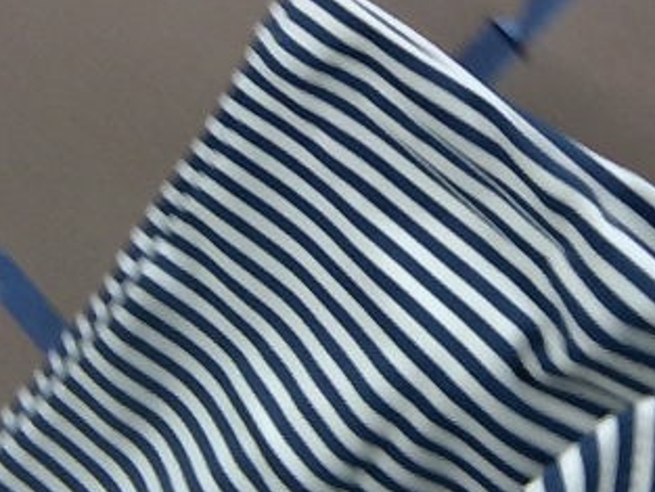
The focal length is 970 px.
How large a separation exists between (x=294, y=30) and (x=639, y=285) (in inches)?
3.66

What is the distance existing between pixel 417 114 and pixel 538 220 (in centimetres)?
3.5

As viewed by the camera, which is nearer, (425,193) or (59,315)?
(425,193)

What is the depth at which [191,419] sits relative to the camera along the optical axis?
22.4 cm

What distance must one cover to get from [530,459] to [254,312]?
67 millimetres

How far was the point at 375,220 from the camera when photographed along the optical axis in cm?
21.4

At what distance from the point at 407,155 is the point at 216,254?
50 millimetres

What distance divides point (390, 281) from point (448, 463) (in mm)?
40

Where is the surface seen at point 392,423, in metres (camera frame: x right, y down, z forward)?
(0.014, 0.037, 0.207)

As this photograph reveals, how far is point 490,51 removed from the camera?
0.208 meters

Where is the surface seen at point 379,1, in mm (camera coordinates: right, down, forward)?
(12, -55, 215)

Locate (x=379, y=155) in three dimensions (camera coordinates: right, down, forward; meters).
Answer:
(0.012, -0.020, 0.214)

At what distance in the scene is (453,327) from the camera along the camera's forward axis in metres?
0.205

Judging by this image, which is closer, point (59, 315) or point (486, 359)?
point (486, 359)

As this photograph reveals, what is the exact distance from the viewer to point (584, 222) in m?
0.197

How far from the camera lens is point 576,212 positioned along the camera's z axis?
0.197m

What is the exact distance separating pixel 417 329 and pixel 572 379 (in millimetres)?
33

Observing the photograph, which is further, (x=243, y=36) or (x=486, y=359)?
(x=243, y=36)

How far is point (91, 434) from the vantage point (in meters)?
0.233

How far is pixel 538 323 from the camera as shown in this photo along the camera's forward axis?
20.2cm

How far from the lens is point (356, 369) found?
0.210 m
